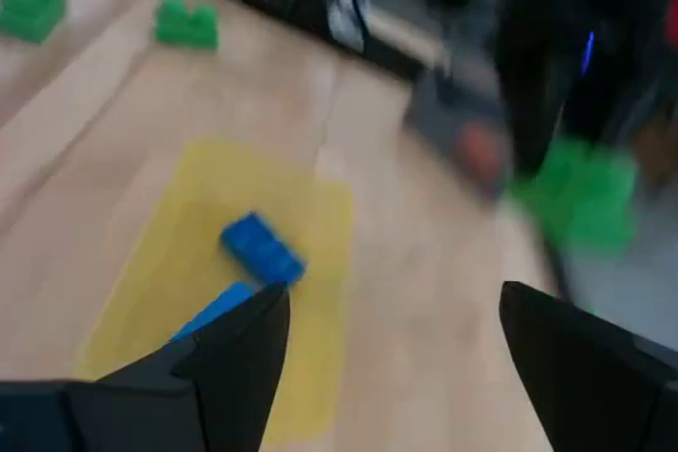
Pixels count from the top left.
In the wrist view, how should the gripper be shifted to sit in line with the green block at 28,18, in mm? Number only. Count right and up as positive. [-280, +101]
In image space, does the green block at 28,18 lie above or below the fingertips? above
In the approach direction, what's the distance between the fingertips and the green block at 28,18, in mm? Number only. 274
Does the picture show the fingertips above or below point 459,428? above
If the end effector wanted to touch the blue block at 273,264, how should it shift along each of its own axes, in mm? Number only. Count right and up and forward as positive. [-71, -74, +175]
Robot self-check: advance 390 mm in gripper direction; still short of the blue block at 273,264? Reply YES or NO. NO
